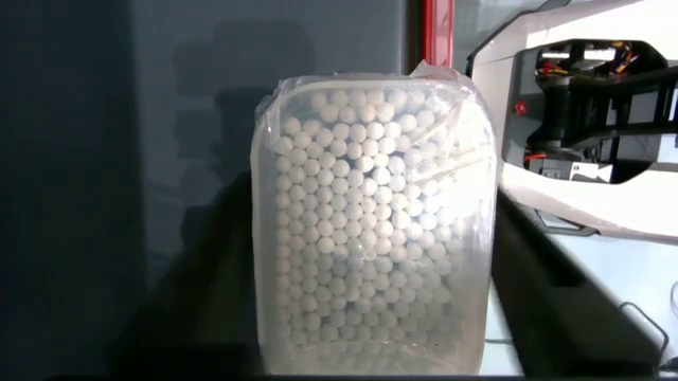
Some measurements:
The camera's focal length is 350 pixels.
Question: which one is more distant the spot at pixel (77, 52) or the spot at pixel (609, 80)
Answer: The spot at pixel (609, 80)

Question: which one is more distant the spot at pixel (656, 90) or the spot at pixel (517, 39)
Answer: The spot at pixel (517, 39)

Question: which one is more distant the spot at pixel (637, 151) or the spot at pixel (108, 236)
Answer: The spot at pixel (637, 151)

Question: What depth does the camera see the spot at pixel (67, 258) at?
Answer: 19.0 centimeters

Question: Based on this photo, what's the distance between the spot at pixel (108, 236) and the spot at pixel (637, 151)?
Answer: 109.8 centimeters

